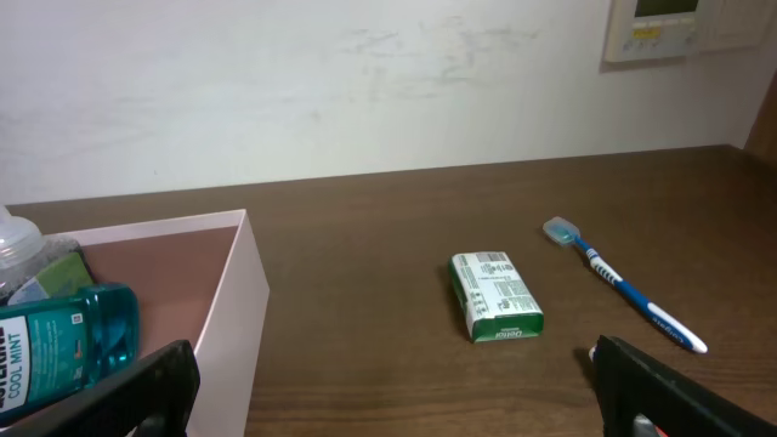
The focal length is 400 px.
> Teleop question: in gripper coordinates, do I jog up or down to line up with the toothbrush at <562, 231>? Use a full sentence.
In the tool frame, the vertical direction toward the toothbrush at <562, 231> is down.
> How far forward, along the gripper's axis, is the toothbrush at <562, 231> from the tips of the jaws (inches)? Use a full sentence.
The remaining forward travel before the fingers are even with the toothbrush is 12.1 inches.
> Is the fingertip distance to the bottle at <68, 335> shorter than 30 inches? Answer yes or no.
Yes.
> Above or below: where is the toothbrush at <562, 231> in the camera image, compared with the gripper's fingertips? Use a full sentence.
In the camera image, the toothbrush at <562, 231> is above the gripper's fingertips.
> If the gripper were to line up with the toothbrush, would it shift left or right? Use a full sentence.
Relative to the end effector, the toothbrush falls on the right.
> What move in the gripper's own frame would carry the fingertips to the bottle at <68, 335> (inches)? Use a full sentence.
The hand-frame displacement from the fingertips to the bottle at <68, 335> is 8.5 inches left, 4.5 inches down and 5.3 inches forward.
